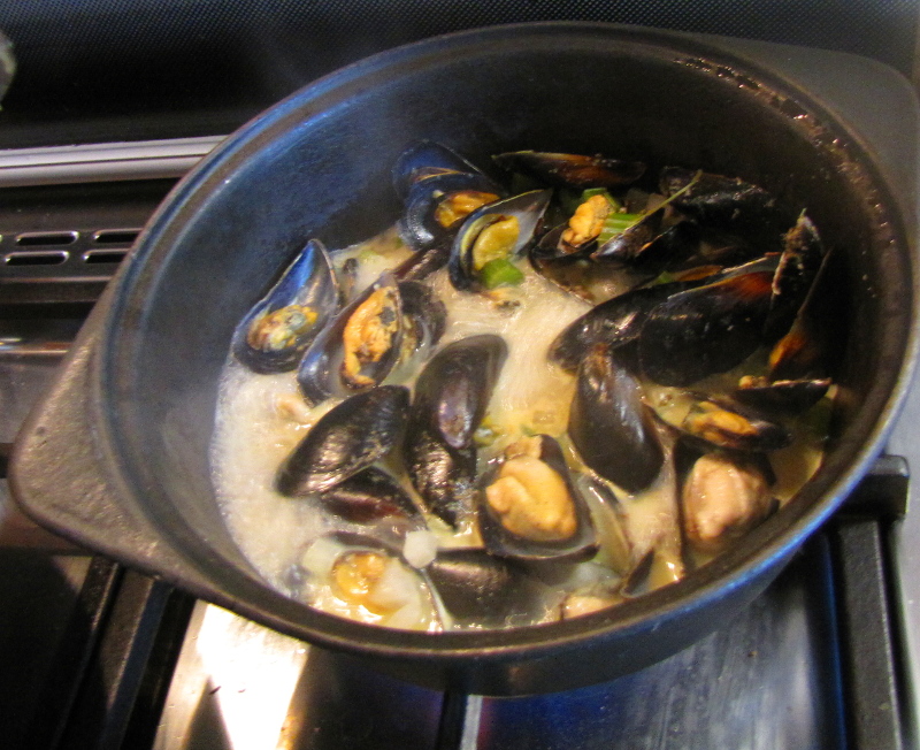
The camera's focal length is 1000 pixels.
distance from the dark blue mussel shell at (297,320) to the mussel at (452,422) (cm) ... 9
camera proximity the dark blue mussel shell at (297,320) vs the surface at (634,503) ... surface at (634,503)
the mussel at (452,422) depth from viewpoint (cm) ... 33
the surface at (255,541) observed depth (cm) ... 33
